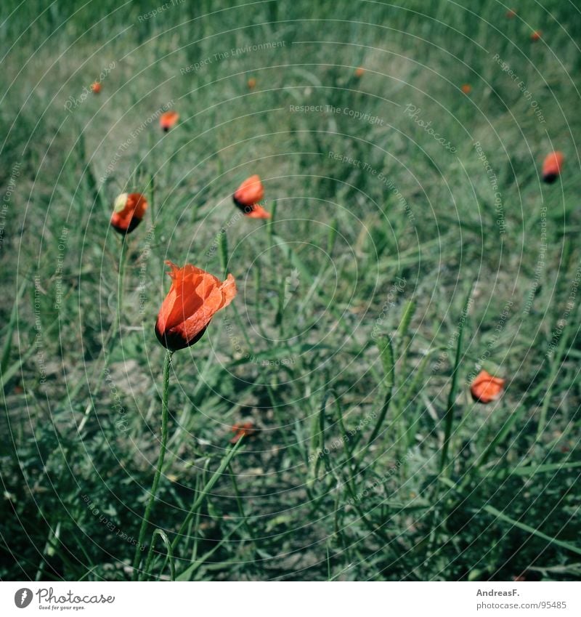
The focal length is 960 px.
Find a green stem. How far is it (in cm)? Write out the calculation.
Location: (159, 464)
Edges: (135, 579), (170, 352)
Span in the image = √((170 - 135)² + (579 - 352)²) = 230 px
Physical span ≈ 13.0 cm
Distance = focal length · physical span / span in the image = 960 · 13.0 / 230 = 54.3 cm
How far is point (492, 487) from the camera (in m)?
0.65
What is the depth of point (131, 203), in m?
0.64
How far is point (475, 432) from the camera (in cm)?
70.4
